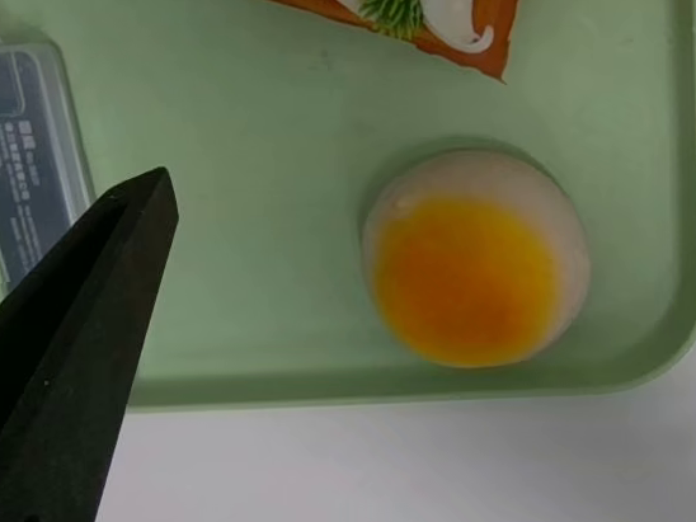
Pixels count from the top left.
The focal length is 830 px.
Q1. The surface at (235,452) and the surface at (388,231): which is further from the camera? Tell me briefly.
A1. The surface at (235,452), it's more distant.

Q2. As seen in the photo, which lies farther from the camera: the surface at (568,111) or the surface at (13,518)? Tell me briefly.
A2. It would be the surface at (568,111).

Q3. How much distance separates the camera from the surface at (622,132)? Tell me briefly.
A3. It's 24.0 cm away.

Q4. Tell me how far it is between the surface at (568,111) and the surface at (235,452). Tell me briefly.
A4. I get 17.8 cm.

Q5. From the surface at (448,130), how far is the surface at (622,132)? Tell me briefly.
A5. Around 5.2 cm.

Q6. From this vantage point, how far off is the surface at (448,130)? Tell me briefly.
A6. It's roughly 25.1 cm from the lens.

Q7. Estimate how far from the lens the surface at (315,37) is. Tell me briefly.
A7. 25.0 cm from the camera.

Q8. Say how far the surface at (315,37) is from the surface at (13,518). Tell me briefly.
A8. 19.8 cm or so.

